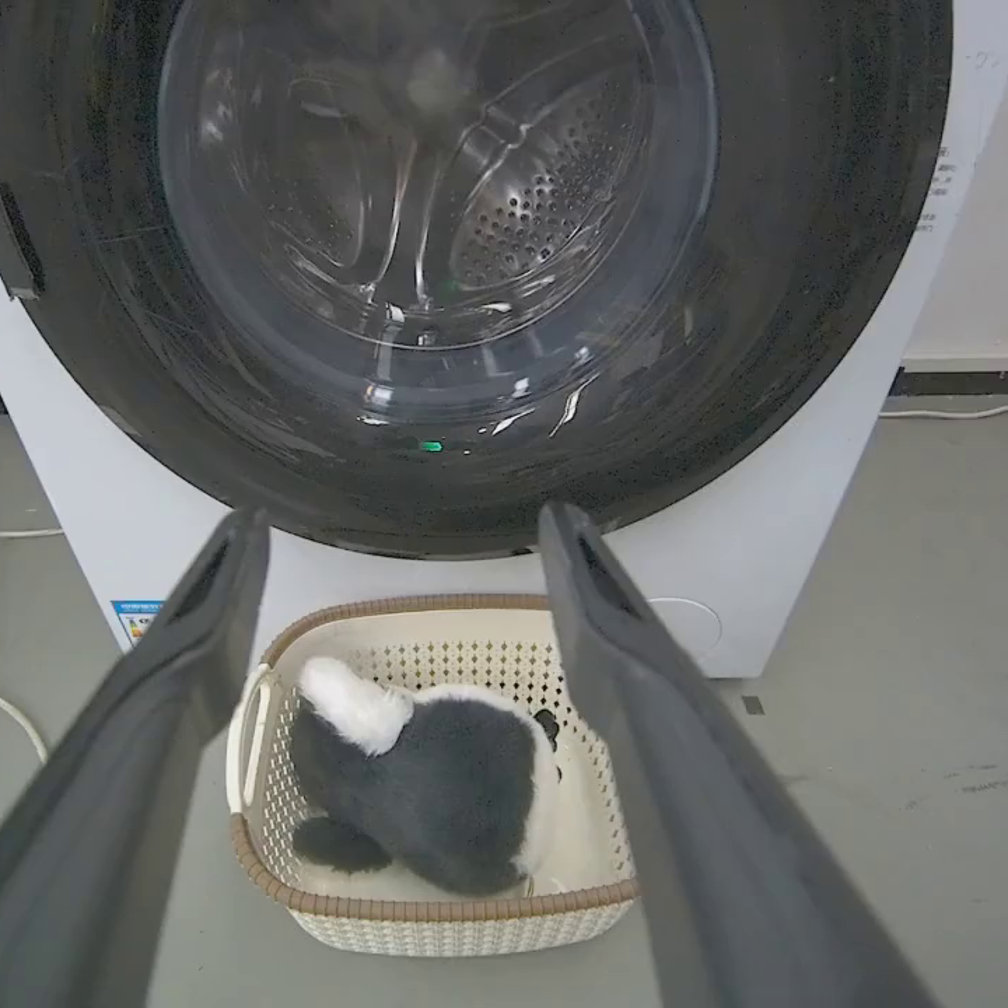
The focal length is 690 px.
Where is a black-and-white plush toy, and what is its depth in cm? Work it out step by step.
Location: (424, 765)
Edges: (292, 756), (554, 806)
Size in the image = sqrt((554 - 292)^2 + (806 - 756)^2) = 267 px
True size: about 20.8 cm
Depth = focal length * true size / size in the image = 690 * 20.8 / 267 = 53.8 cm
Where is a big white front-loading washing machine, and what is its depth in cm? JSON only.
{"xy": [450, 261], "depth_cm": 44.7}
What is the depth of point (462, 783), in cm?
48.6
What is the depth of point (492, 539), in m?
0.48
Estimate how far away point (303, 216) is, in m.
0.43
